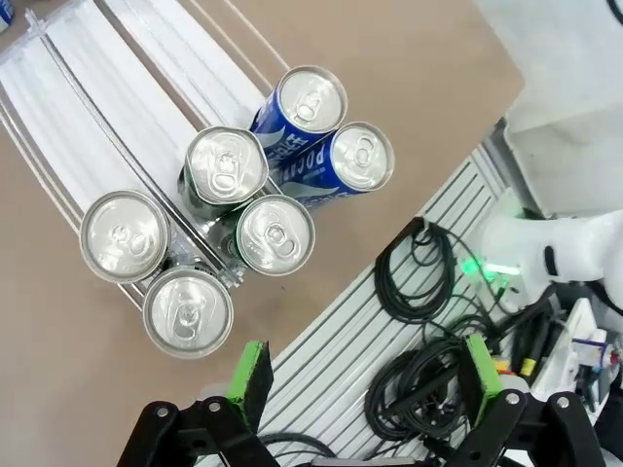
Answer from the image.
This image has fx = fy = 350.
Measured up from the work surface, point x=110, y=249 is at 14.8 cm.
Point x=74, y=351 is 0.0 cm above the work surface.
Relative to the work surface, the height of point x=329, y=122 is 14.0 cm.
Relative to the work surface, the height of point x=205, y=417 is 25.4 cm.
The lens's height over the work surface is 35.5 cm.
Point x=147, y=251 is 15.1 cm above the work surface.
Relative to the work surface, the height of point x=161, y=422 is 25.6 cm.
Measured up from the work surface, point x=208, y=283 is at 15.2 cm.
